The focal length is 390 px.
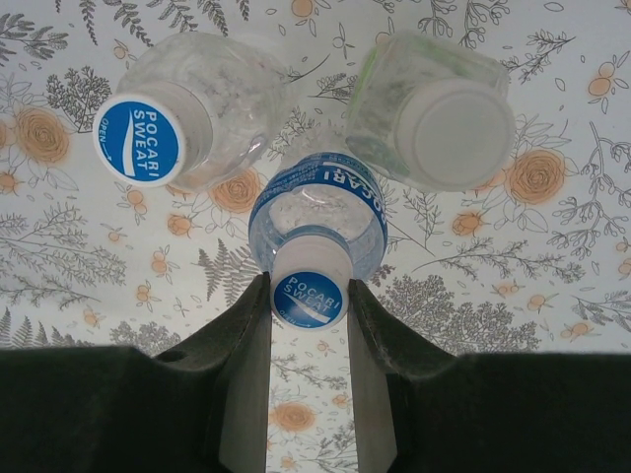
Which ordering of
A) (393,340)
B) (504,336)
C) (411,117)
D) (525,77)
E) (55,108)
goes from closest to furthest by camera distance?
(393,340)
(411,117)
(525,77)
(55,108)
(504,336)

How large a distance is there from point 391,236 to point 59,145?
25.8 cm

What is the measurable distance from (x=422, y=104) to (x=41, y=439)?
0.115 m

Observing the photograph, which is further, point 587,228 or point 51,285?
point 51,285

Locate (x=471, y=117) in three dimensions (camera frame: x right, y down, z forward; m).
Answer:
(0.046, -0.035, 0.116)

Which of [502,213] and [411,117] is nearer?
[411,117]

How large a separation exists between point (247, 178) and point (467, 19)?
0.581 ft

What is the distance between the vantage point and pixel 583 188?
272mm

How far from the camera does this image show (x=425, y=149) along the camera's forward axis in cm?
12.1

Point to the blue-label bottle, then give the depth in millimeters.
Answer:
(317,203), 159 millimeters

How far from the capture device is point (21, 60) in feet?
0.866

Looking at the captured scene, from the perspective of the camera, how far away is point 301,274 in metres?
0.131

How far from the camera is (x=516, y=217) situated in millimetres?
284

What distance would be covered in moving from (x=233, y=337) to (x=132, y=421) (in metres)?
0.052

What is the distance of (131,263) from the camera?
1.063 ft

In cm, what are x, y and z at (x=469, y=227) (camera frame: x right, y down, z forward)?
(11.4, -0.6, 28.9)

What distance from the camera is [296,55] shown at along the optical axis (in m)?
0.250

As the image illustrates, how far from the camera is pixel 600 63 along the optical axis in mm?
240
